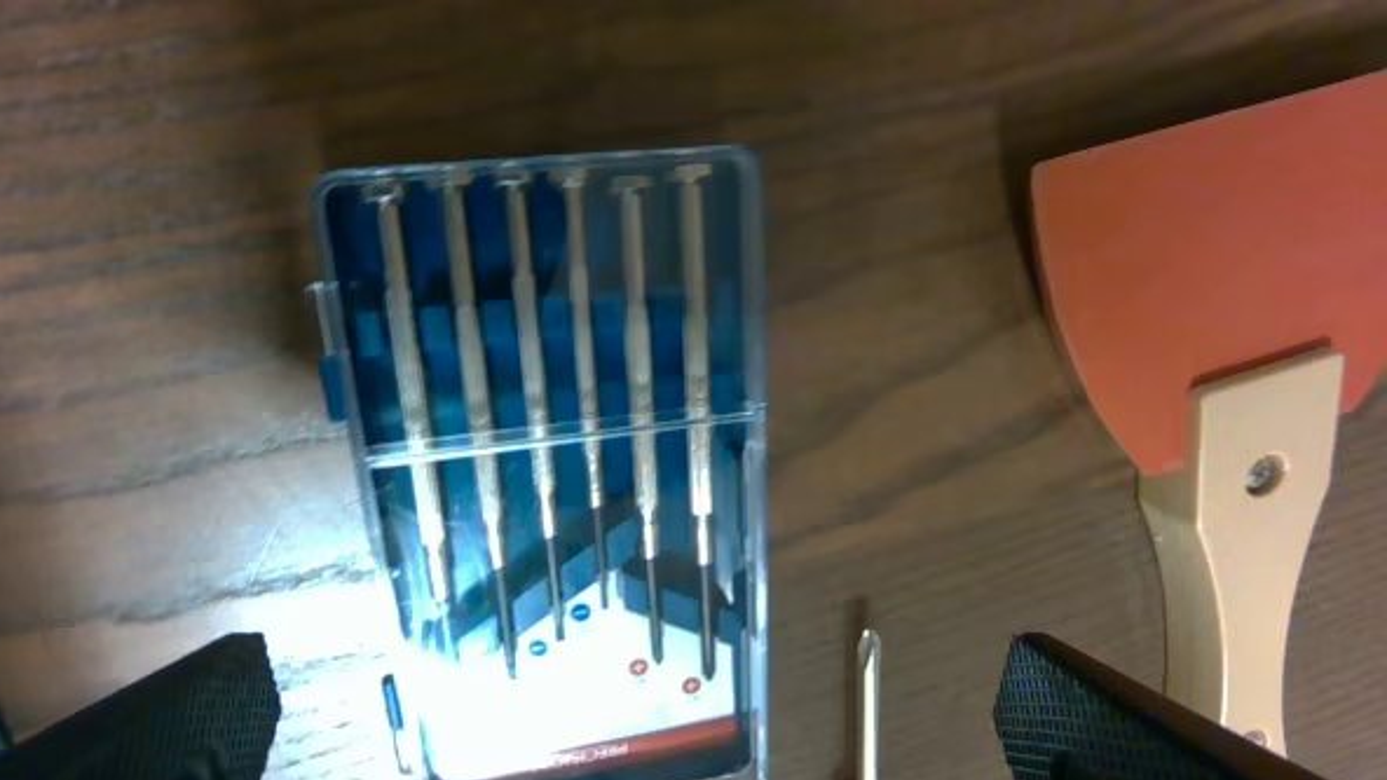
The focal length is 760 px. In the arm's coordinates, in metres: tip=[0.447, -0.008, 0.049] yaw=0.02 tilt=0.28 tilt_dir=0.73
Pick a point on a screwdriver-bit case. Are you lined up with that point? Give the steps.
Screwdriver-bit case: at (540, 469)
Going straight down, the gripper lands at: (572, 535)
Error right in the image ≈ -0.006 m
Error up in the image ≈ 0.014 m
Image right, in the arm's axes = (cos(yaw), sin(yaw)) = (cos(0.02), sin(0.02)) = (1.000, 0.020)
Image up, in the arm's axes = (-sin(yaw), cos(yaw)) = (-0.020, 1.000)
Move = error right · image right + error up · image up = -0.006 · (1.000, 0.020) + 0.014 · (-0.020, 1.000) = (-0.006, 0.014) m
Target = tip + move = (0.447, -0.008) + (-0.006, 0.014) = (0.441, 0.006) m
Distance to move = √((-0.006)² + 0.014²) = 0.015 m
Lined up (within 0.02 m)? 0.015 < 0.02, so yes
